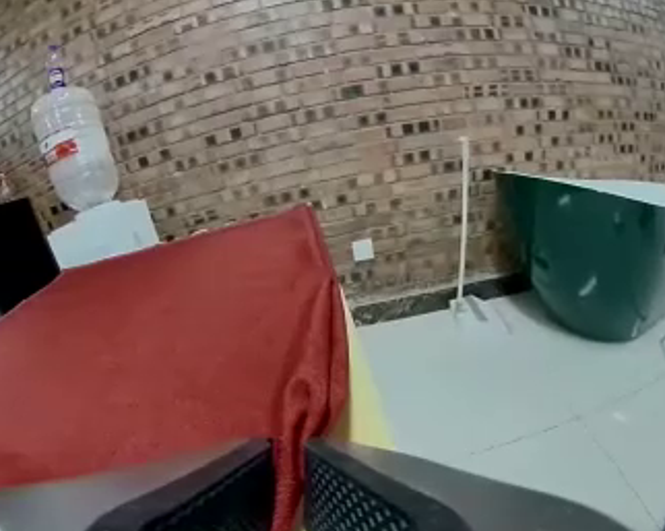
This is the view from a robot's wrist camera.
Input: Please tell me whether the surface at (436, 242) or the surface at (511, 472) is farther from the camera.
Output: The surface at (436, 242)
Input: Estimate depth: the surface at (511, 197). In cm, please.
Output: 116.3 centimetres
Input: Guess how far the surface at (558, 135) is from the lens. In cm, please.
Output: 130.9 centimetres
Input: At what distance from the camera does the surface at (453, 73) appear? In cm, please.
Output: 117.8 centimetres
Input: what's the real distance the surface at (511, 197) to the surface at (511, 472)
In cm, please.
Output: 96.3 centimetres
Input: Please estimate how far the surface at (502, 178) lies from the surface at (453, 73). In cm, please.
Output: 47.8 centimetres
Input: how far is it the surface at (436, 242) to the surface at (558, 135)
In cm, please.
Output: 80.8 centimetres
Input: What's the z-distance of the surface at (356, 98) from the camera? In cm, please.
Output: 117.8 centimetres
